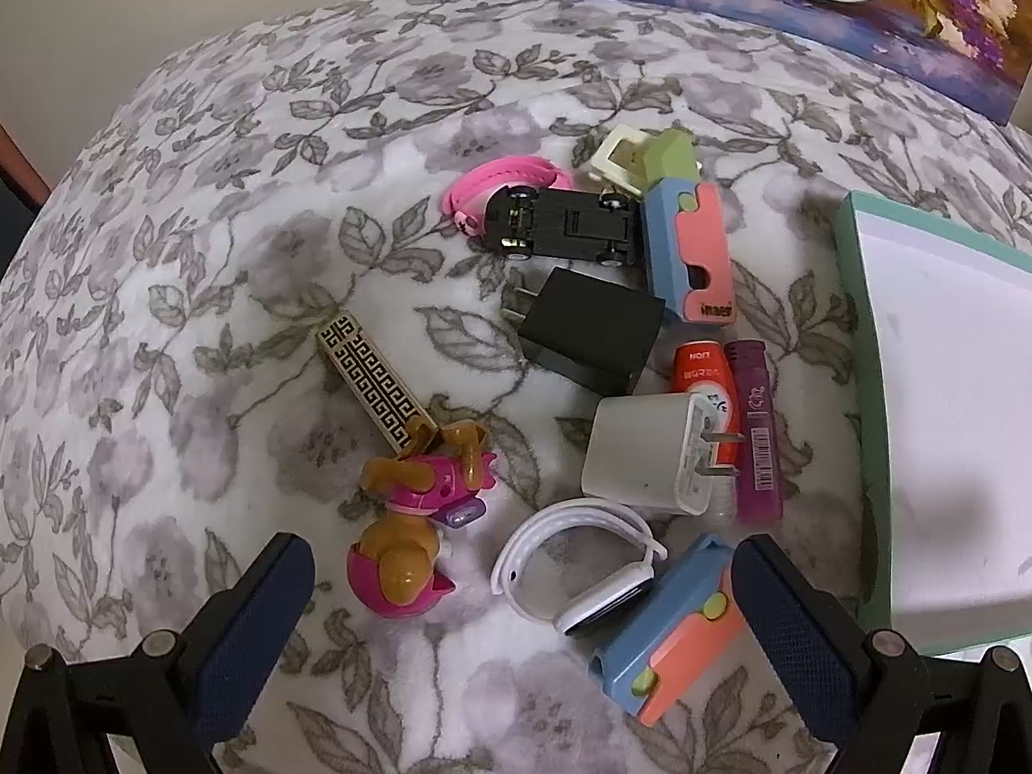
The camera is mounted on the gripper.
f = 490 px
required jaw opening for the black charger (cm)	5.4
the black toy car vs the purple tube closest	purple tube
